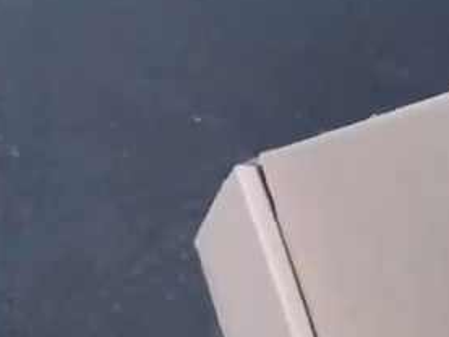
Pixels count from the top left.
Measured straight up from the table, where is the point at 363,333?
Its height is 4.1in.
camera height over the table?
The camera is at 12.8in.
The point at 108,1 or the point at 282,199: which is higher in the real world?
It's the point at 282,199.
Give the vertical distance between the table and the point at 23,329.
Its height is 0.0in.
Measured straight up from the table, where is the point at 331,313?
It's 3.8in up.
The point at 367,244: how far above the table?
Its height is 4.5in.
